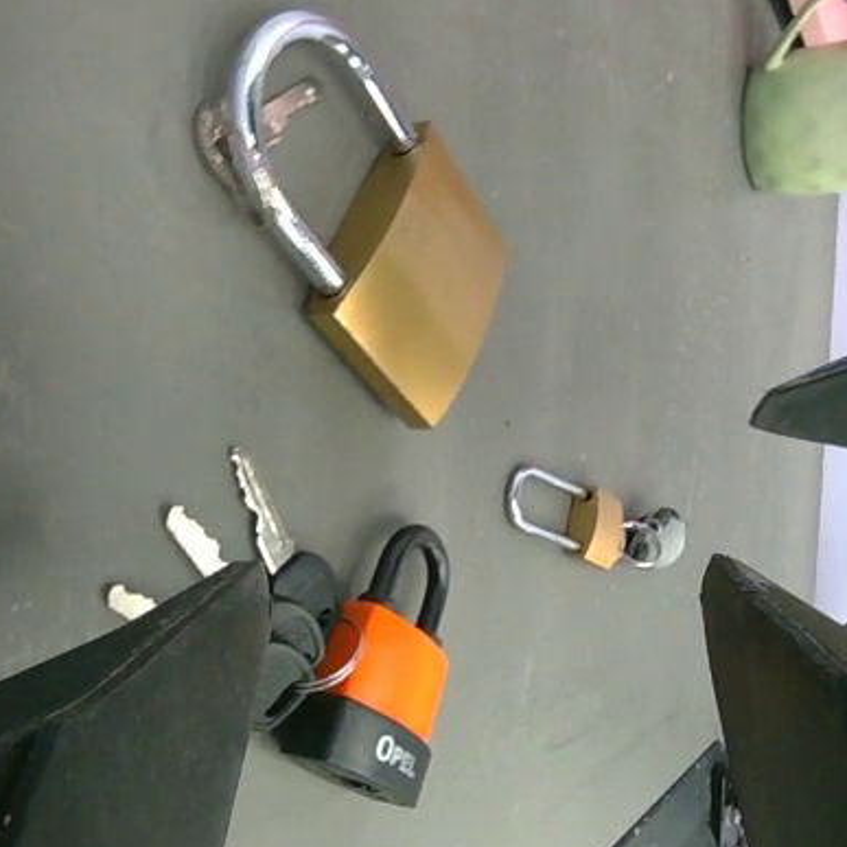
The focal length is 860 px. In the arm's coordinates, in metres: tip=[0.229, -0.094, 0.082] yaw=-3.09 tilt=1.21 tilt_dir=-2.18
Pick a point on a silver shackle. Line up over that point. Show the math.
Silver shackle: pixel (287, 27)
Spot straight below the gripper: (205, 553)
Error right in the picture ~ 0.012 m
Error up in the picture ~ 0.116 m
Picture right, in the arm's axes = (cos(yaw), sin(yaw)) = (cos(-3.09), sin(-3.09)) = (-0.999, -0.052)
Picture up, in the arm's axes = (-sin(yaw), cos(yaw)) = (0.052, -0.999)
Move = error right * picture right + error up * picture up = 0.012 * (-0.999, -0.052) + 0.116 * (0.052, -0.999) = (-0.006, -0.117) m
Target = tip + move = (0.229, -0.094) + (-0.006, -0.117) = (0.223, -0.211) m
Distance to move = sqrt((-0.006)**2 + (-0.117)**2) = 0.117 m
Lined up before the move (within 0.02 m)? 0.117 >= 0.02, so no
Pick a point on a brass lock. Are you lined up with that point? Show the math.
Brass lock: pixel (405, 283)
Spot straight below the gripper: (205, 553)
Error right in the picture ~ 0.049 m
Error up in the picture ~ 0.065 m
Picture right, in the arm's axes = (cos(yaw), sin(yaw)) = (cos(-3.09), sin(-3.09)) = (-0.999, -0.052)
Picture up, in the arm's axes = (-sin(yaw), cos(yaw)) = (0.052, -0.999)
Move = error right * picture right + error up * picture up = 0.049 * (-0.999, -0.052) + 0.065 * (0.052, -0.999) = (-0.046, -0.067) m
Target = tip + move = (0.229, -0.094) + (-0.046, -0.067) = (0.183, -0.161) m
Distance to move = sqrt((-0.046)**2 + (-0.067)**2) = 0.081 m
Lined up (within 0.02 m)? 0.081 >= 0.02, so no
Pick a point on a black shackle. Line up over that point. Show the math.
Black shackle: pixel (414, 537)
Spot straight below the gripper: (205, 553)
Error right in the picture ~ 0.067 m
Error up in the picture ~ -0.002 m
Picture right, in the arm's axes = (cos(yaw), sin(yaw)) = (cos(-3.09), sin(-3.09)) = (-0.999, -0.052)
Picture up, in the arm's axes = (-sin(yaw), cos(yaw)) = (0.052, -0.999)
Move = error right * picture right + error up * picture up = 0.067 * (-0.999, -0.052) + (-0.002) * (0.052, -0.999) = (-0.067, -0.001) m
Target = tip + move = (0.229, -0.094) + (-0.067, -0.001) = (0.162, -0.095) m
Distance to move = sqrt((-0.067)**2 + (-0.001)**2) = 0.067 m
Lined up before the move (within 0.02 m)? 0.067 >= 0.02, so no
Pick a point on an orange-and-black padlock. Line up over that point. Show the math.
Orange-and-black padlock: pixel (362, 732)
Spot straight below the gripper: (205, 553)
Error right in the picture ~ 0.031 m
Error up in the picture ~ -0.045 m
Picture right, in the arm's axes = (cos(yaw), sin(yaw)) = (cos(-3.09), sin(-3.09)) = (-0.999, -0.052)
Picture up, in the arm's axes = (-sin(yaw), cos(yaw)) = (0.052, -0.999)
Move = error right * picture right + error up * picture up = 0.031 * (-0.999, -0.052) + (-0.045) * (0.052, -0.999) = (-0.033, 0.043) m
Target = tip + move = (0.229, -0.094) + (-0.033, 0.043) = (0.196, -0.051) m
Distance to move = sqrt((-0.033)**2 + 0.043**2) = 0.054 m
Lined up before the move (within 0.02 m)? 0.054 >= 0.02, so no
